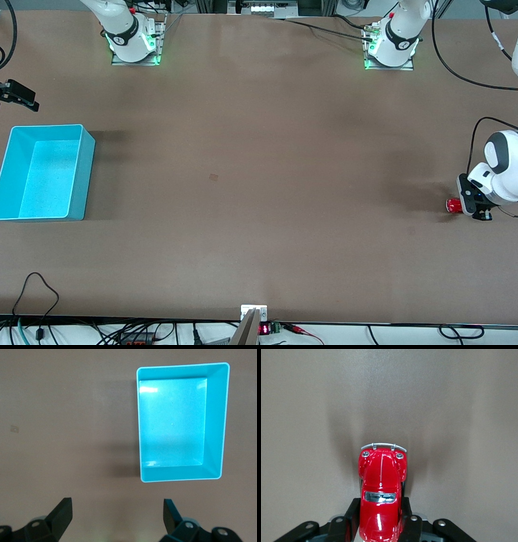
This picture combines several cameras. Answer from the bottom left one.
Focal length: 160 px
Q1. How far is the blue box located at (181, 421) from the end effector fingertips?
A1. Approximately 0.430 meters.

